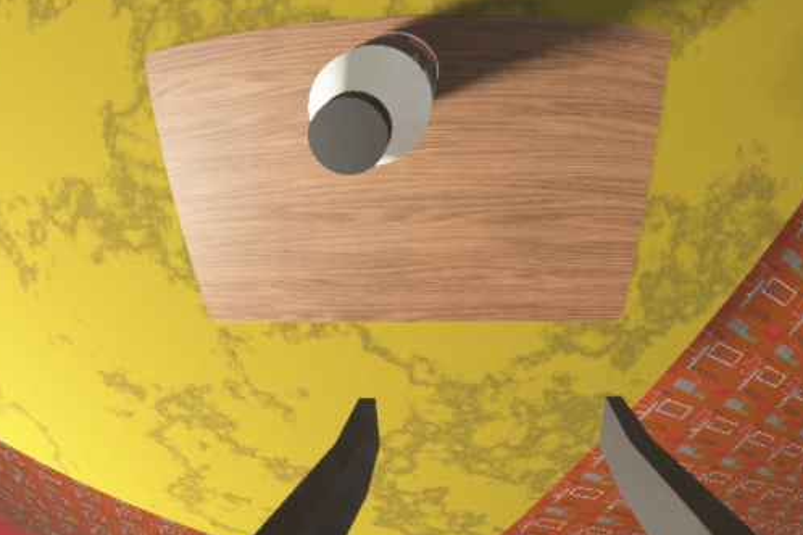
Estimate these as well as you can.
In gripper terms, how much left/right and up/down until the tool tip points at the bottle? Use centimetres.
Left by 5cm, up by 10cm
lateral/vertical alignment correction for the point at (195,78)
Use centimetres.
Left by 20cm, up by 16cm
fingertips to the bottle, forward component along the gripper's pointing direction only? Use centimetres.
Around 3cm
